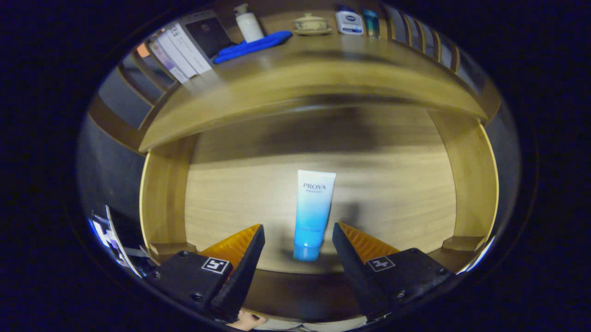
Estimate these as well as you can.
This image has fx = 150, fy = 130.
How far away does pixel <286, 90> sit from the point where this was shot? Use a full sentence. The z-distance from the camera to pixel <286, 90> is 3.7 in.
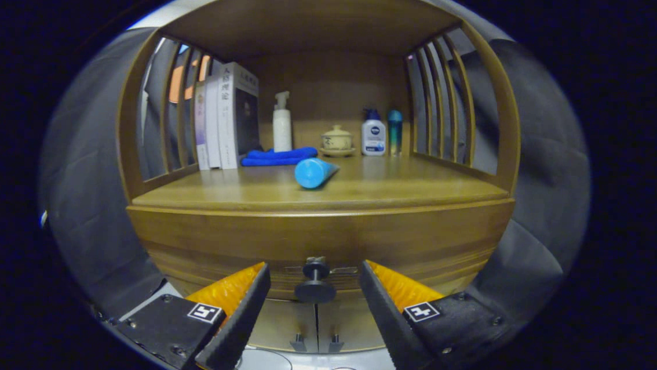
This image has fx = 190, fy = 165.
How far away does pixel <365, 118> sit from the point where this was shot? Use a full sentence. The z-distance from the camera to pixel <365, 118> is 17.8 in.
